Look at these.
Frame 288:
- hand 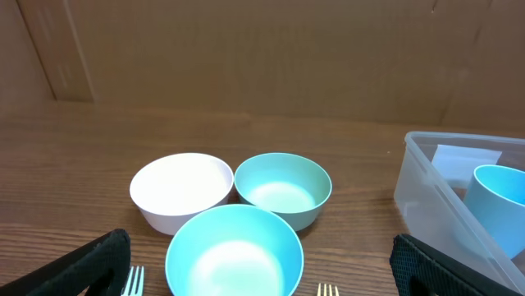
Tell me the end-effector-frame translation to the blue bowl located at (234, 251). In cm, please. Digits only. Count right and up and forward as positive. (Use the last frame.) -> -3.1, -14.9, 13.4
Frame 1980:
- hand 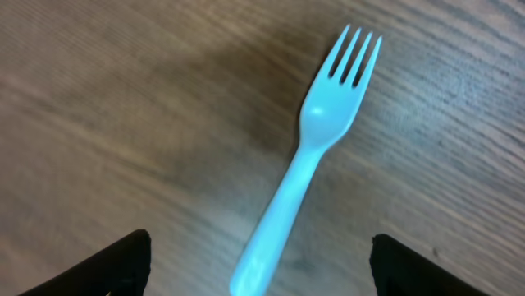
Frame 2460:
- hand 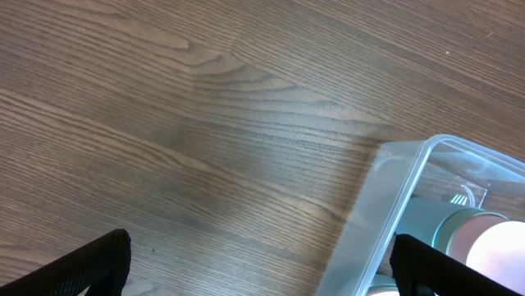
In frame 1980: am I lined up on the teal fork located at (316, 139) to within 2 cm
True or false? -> False
